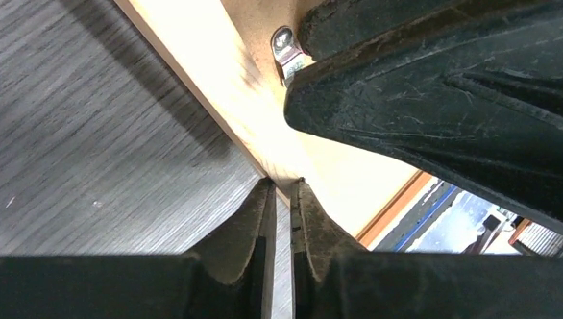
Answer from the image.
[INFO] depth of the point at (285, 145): 13.3 centimeters
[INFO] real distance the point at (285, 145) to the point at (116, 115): 5.2 centimeters
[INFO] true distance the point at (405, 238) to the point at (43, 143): 38.1 centimeters
